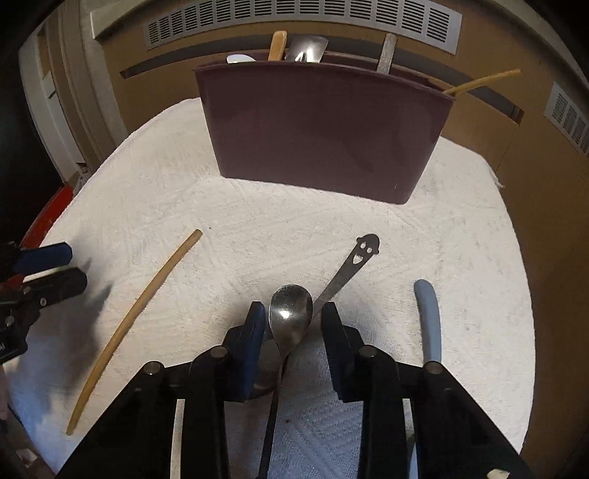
<question>Point to the smiley-face handle, then give the depth in cm.</question>
<answer>(x=353, y=261), 14.7 cm</answer>
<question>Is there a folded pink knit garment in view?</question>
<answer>no</answer>
<question>Estimate the true distance between the spot at (x=324, y=114) and the blue-grey spoon at (x=429, y=316). [cm] Just the number.</question>
<answer>14.7</answer>
<question>Find a steel spoon. Give the pixel, then the depth in cm.</question>
<answer>(x=290, y=313), 11.6 cm</answer>
